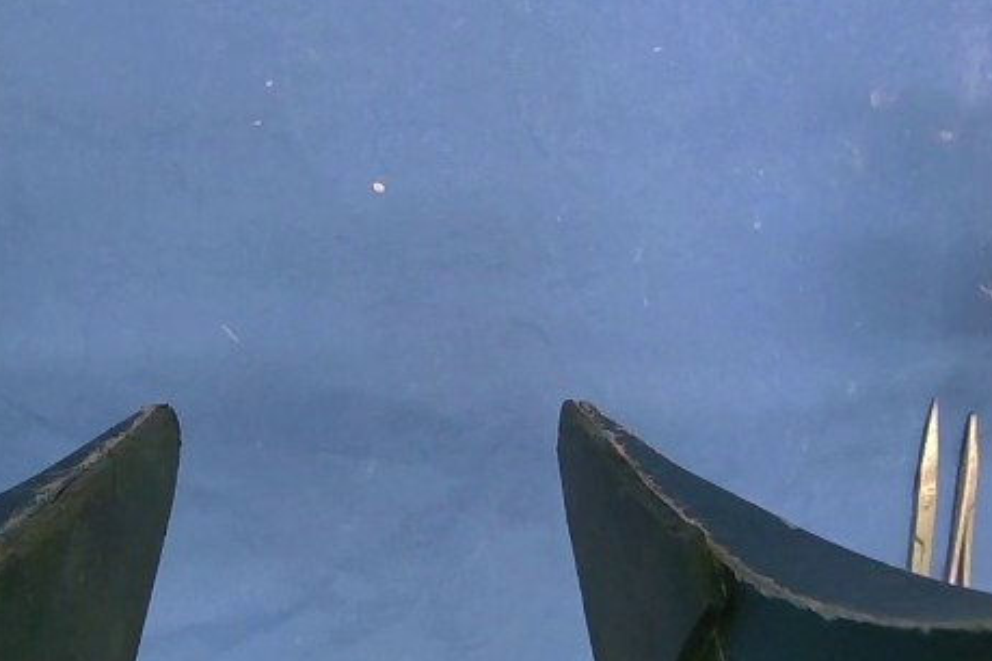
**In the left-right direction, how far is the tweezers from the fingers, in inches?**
9.1in to the right

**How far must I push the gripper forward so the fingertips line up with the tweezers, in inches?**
3.8in

